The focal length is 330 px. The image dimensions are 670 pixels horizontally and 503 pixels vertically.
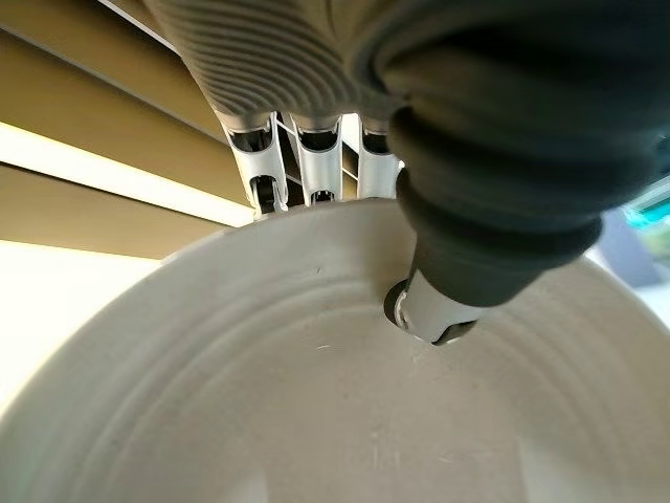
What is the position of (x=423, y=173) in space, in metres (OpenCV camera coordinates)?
(0.015, -0.018, 0.061)

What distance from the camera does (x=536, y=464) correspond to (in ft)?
0.415

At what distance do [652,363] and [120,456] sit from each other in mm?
187

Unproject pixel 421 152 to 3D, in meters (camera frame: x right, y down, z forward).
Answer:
(0.014, -0.021, 0.058)

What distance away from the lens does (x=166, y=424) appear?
11.7 cm

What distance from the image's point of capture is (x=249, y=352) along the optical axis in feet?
0.427

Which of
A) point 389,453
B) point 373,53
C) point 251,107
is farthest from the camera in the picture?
point 389,453

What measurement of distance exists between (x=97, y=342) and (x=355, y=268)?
0.287 ft

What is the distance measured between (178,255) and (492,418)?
0.442ft

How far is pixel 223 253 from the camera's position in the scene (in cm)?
11.2

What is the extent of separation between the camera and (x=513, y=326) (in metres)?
0.131

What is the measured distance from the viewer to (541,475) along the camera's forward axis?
0.408 ft

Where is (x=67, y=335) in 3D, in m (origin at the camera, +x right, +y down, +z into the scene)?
(-0.082, 0.020, 0.098)

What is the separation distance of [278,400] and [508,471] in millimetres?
92

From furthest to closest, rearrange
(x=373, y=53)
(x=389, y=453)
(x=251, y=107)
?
(x=389, y=453) → (x=251, y=107) → (x=373, y=53)

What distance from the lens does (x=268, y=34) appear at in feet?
0.211

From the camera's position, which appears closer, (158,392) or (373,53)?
(373,53)

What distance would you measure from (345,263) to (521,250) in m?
0.074

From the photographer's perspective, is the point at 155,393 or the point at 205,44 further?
the point at 155,393

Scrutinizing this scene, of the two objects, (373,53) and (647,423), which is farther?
(647,423)

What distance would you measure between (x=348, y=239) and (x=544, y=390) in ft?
0.328

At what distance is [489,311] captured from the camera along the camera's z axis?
0.132 m

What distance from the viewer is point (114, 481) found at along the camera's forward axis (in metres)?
0.106
